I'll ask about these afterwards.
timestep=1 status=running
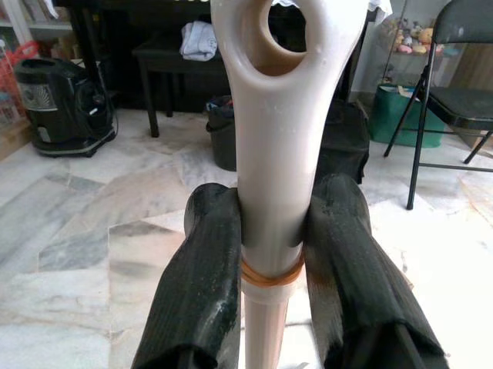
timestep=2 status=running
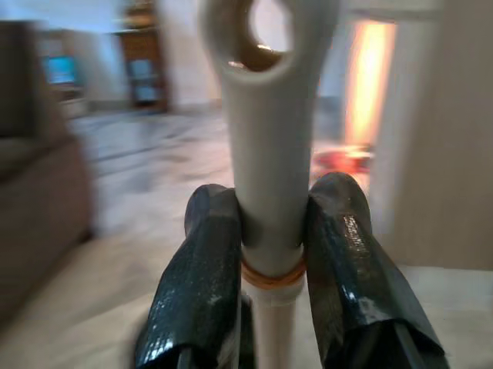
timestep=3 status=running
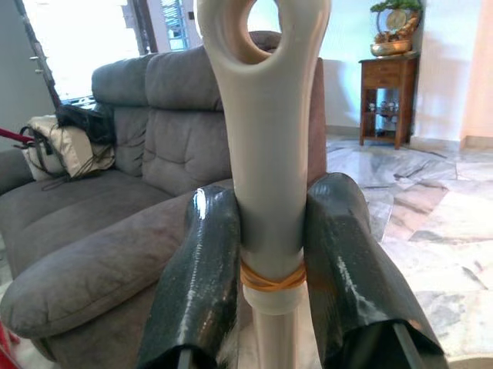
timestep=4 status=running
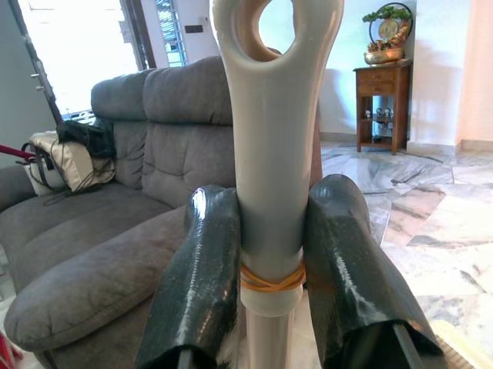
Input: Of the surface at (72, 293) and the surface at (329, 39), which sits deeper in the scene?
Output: surface at (72, 293)
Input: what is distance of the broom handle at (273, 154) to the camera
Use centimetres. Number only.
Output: 7.8
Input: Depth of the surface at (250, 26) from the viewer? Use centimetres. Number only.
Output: 6.9
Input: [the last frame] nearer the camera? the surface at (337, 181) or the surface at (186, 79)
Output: surface at (337, 181)
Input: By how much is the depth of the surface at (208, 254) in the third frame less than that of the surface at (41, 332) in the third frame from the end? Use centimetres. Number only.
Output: 88.6
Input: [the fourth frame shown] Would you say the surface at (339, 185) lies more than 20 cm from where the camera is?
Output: no
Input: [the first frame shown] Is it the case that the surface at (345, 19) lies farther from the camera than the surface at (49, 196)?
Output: no
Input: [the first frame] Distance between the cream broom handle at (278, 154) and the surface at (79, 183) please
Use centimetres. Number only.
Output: 140.0
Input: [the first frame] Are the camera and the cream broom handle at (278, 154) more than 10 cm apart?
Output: no
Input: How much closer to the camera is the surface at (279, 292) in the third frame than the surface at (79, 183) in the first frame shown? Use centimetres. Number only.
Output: 118.5
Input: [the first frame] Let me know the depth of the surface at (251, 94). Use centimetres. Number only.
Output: 6.7
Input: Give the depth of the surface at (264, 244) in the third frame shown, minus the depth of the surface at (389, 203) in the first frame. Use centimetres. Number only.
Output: -117.8
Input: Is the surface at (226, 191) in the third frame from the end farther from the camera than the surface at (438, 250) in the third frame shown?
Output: no
